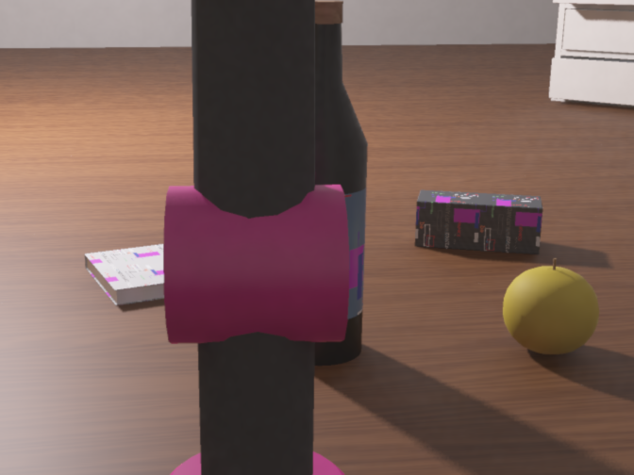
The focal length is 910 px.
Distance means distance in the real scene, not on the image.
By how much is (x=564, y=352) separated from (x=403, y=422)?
190 millimetres

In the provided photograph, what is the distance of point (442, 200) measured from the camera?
1106mm

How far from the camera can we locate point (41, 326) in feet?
2.796

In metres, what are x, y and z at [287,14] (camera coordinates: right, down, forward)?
(-0.015, -0.112, 0.456)

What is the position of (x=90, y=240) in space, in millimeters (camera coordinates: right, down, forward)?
(-282, 4, 1121)

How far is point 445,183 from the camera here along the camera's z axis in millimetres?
1447

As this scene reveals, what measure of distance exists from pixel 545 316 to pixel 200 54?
430mm

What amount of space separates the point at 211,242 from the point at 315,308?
0.204 feet

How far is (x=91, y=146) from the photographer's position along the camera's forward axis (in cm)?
170.9

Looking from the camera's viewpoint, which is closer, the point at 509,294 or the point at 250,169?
the point at 250,169

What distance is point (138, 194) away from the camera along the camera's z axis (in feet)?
4.436

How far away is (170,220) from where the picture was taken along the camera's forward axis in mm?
456

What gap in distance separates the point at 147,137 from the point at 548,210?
0.856m

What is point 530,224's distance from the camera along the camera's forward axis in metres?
1.084

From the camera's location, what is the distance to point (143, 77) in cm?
277.4
